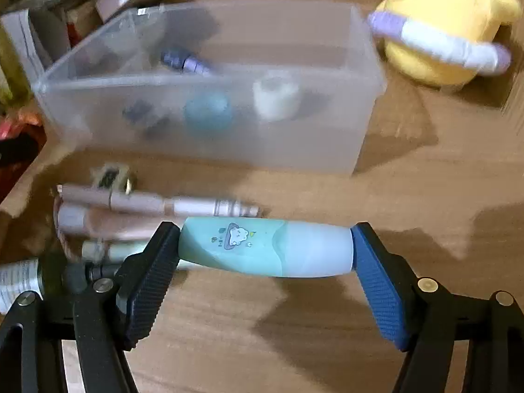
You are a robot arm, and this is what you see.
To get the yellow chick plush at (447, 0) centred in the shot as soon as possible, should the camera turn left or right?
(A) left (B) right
B
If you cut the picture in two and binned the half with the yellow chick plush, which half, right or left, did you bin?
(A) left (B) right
B
